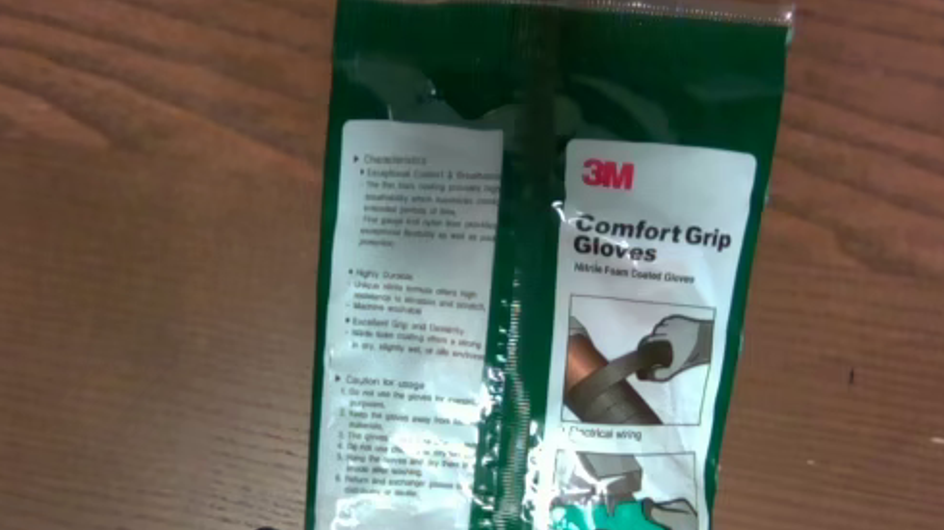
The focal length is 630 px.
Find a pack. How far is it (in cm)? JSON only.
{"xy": [551, 128], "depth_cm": 18.7}
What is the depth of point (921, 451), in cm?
21.0
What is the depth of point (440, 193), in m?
0.189
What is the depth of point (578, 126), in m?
0.187
